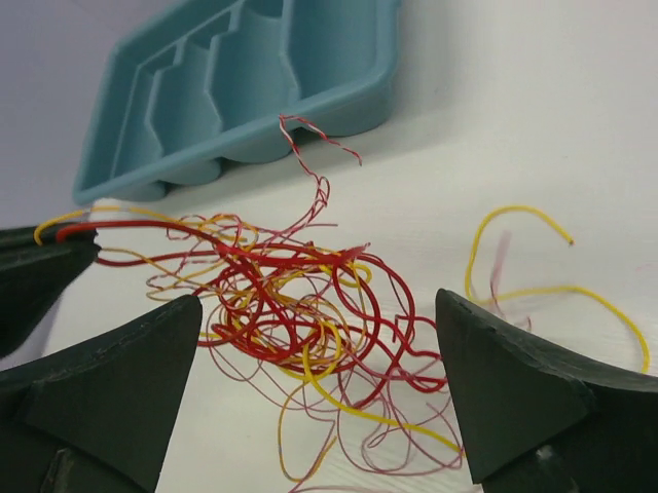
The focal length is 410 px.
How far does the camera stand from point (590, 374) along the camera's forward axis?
0.240ft

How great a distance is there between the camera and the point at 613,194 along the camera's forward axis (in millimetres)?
293

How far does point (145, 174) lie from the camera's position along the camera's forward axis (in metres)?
0.487

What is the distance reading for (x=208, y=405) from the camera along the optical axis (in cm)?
44.4

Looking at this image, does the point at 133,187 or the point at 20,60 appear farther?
the point at 20,60

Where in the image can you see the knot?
[297,298]

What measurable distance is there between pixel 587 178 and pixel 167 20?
603 mm

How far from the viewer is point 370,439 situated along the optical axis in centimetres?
33.5

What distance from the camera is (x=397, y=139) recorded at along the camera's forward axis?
41.3 centimetres

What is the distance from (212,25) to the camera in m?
0.595

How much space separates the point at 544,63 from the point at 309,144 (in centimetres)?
25.0

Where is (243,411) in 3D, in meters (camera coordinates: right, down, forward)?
(-0.090, 0.166, 0.415)

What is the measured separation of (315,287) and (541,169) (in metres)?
0.226

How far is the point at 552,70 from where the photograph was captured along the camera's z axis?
1.133ft

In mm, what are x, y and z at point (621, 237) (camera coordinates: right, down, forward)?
(204, -8, 282)

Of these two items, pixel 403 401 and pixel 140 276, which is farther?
pixel 140 276

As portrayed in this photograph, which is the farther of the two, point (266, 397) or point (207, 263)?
point (207, 263)

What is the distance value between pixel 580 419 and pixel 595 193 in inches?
11.52
